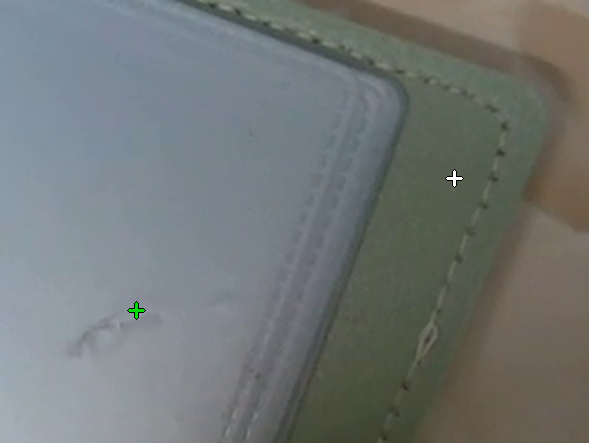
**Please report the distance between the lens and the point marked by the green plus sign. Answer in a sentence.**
The range from the camera to the point marked by the green plus sign is 90 millimetres.

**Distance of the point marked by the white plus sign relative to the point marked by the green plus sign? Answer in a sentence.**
The real-world distance between the point marked by the green plus sign and the point marked by the white plus sign is approximately 37 millimetres.

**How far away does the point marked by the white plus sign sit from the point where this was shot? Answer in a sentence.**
The z-distance from the camera to the point marked by the white plus sign is 87 millimetres.

